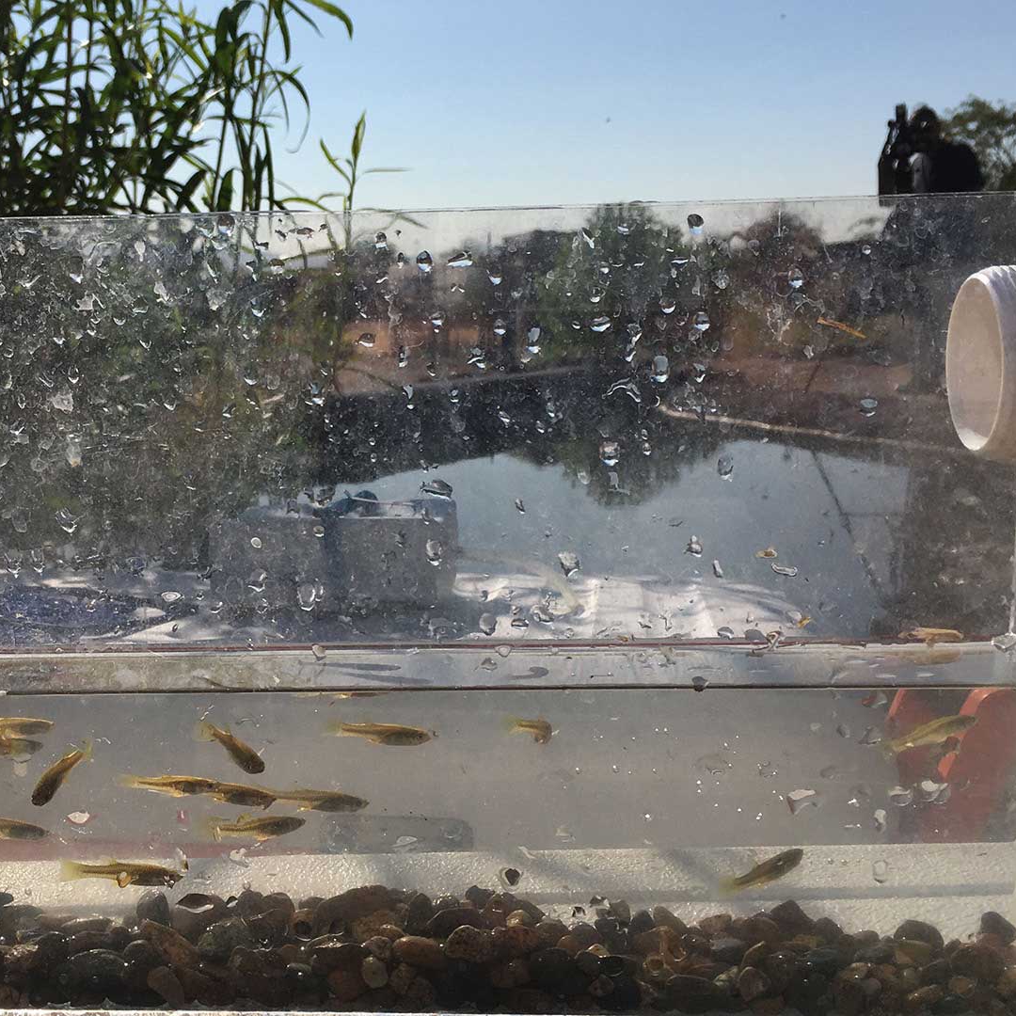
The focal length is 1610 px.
How broad is the small fish seen at (124,872)? [centimetres]

0.8 cm

What's the biggest dimension of the small fish seen at (124,872)? [centimetres]

3.9 cm

